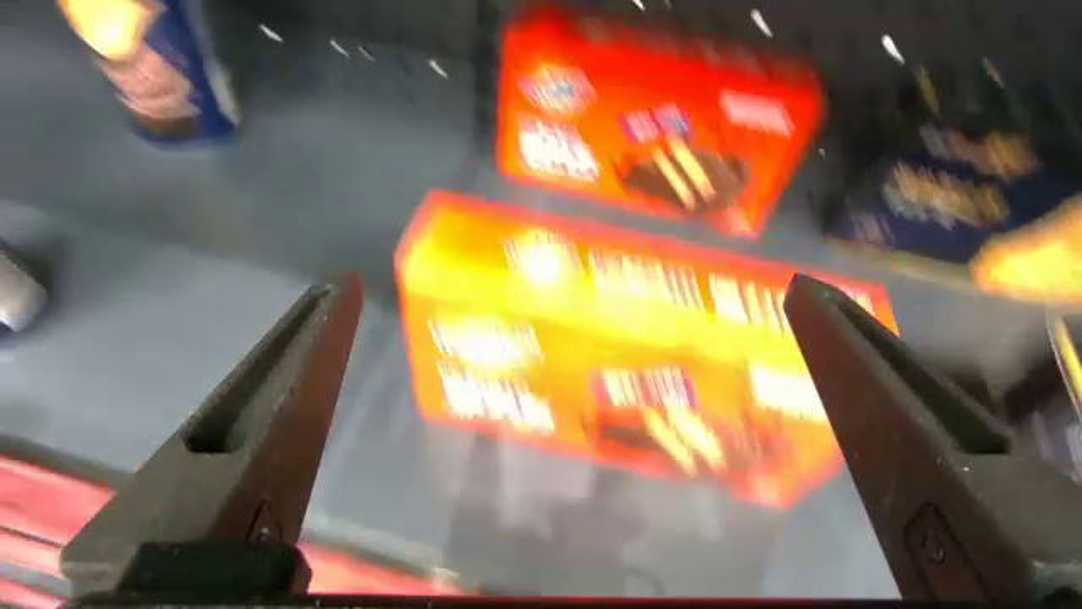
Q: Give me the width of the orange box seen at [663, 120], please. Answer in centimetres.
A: 10.5 centimetres wide.
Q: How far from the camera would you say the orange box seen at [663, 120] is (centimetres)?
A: Depth: 32.5 centimetres.
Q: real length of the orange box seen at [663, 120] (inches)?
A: I'd guess 7.2 inches.
